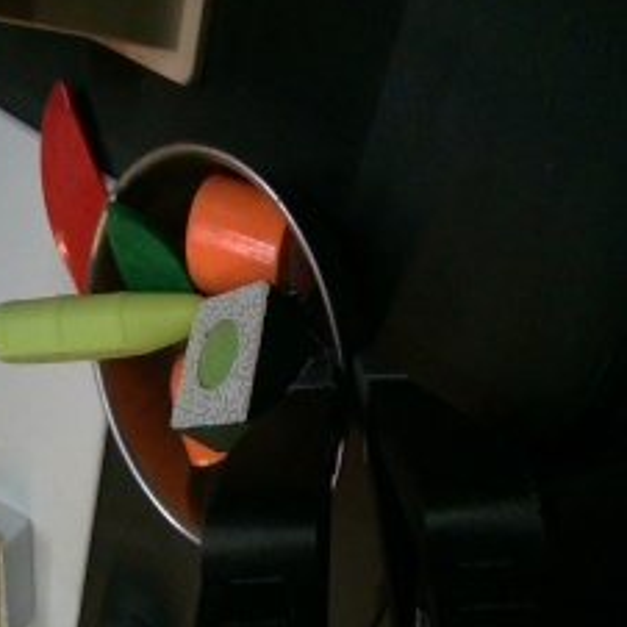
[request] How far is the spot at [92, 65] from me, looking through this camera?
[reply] 17.7 centimeters
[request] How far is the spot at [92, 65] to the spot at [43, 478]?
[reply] 16.9 centimeters
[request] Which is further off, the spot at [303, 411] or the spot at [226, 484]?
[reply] the spot at [303, 411]
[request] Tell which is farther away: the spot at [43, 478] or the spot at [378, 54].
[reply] the spot at [43, 478]
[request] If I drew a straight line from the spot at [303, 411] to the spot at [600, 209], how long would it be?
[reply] 10.6 centimeters
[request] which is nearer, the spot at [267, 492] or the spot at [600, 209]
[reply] the spot at [267, 492]
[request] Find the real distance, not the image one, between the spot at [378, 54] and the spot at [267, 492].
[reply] 11.4 centimeters
